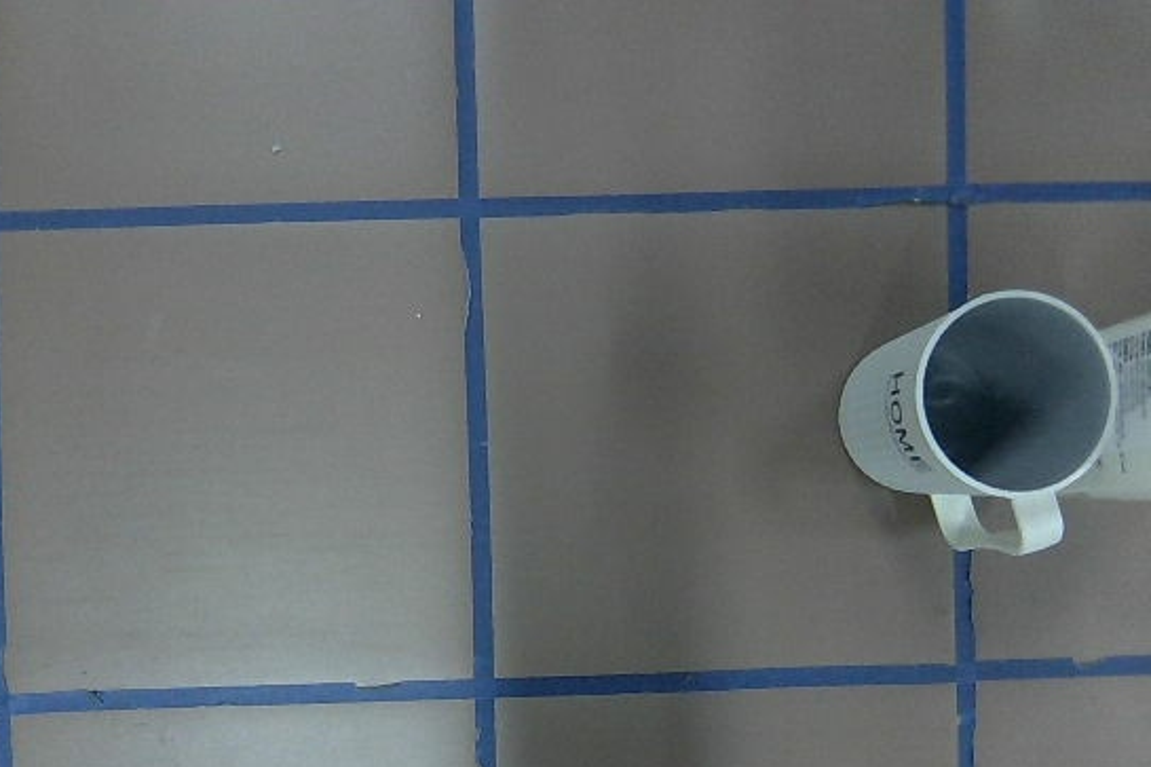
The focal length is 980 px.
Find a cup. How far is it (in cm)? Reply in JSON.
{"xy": [993, 400], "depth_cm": 47.0}
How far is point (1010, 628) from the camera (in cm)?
48.6
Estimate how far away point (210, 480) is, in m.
0.482
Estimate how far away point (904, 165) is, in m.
0.483
